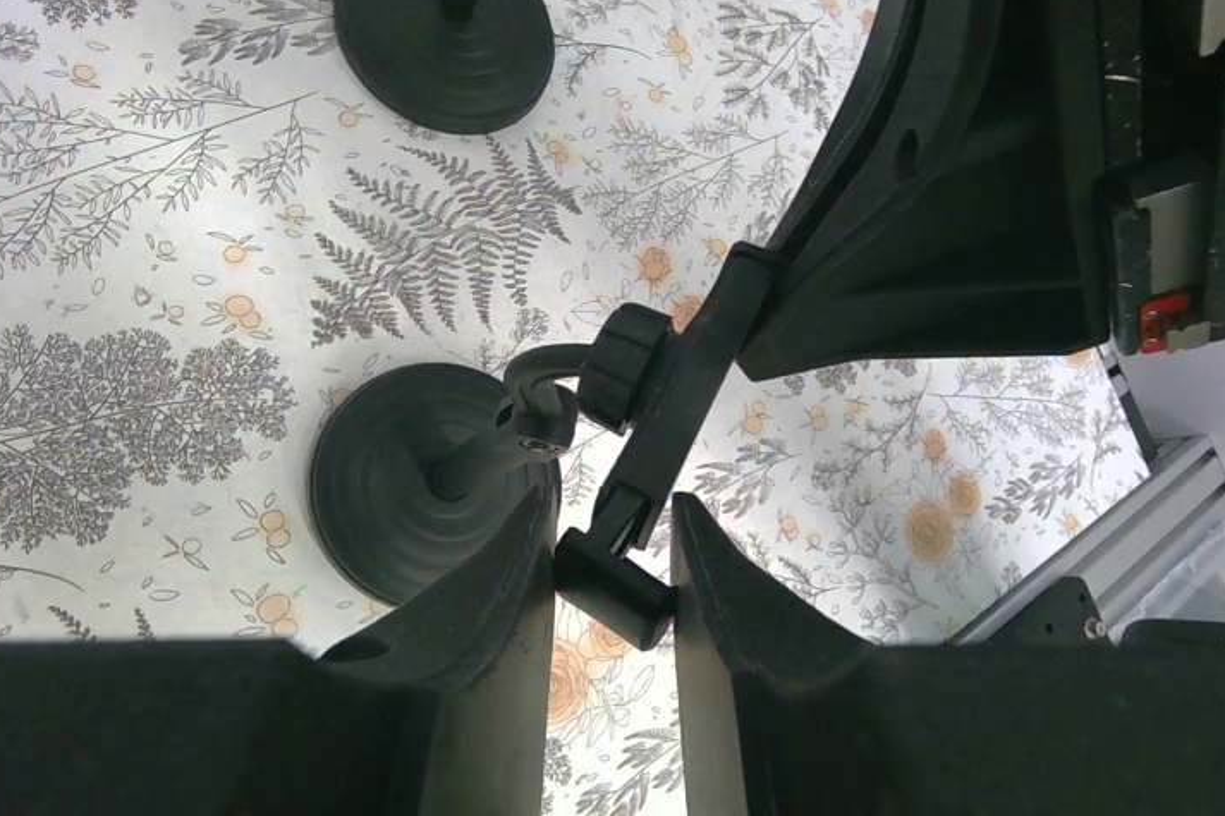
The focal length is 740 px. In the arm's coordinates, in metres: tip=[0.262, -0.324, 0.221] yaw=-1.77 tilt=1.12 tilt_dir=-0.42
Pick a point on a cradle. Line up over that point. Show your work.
Cradle: pixel (670, 394)
Where the gripper would land: (616, 504)
Offset right in the picture ≈ 0.007 m
Offset up in the picture ≈ 0.022 m
Picture right, in the arm's axes = (cos(yaw), sin(yaw)) = (cos(-1.77), sin(-1.77)) = (-0.198, -0.980)
Picture up, in the arm's axes = (-sin(yaw), cos(yaw)) = (0.980, -0.198)
Move = offset right × picture right + offset up × picture up = 0.007 × (-0.198, -0.980) + 0.022 × (0.980, -0.198) = (0.020, -0.011) m
New position = tip + move = (0.262, -0.324) + (0.020, -0.011) = (0.282, -0.335) m
Distance to move = √(0.020² + (-0.011)²) = 0.023 m
Lined up before moving (within 0.02 m)? 0.023 ≥ 0.02, so no
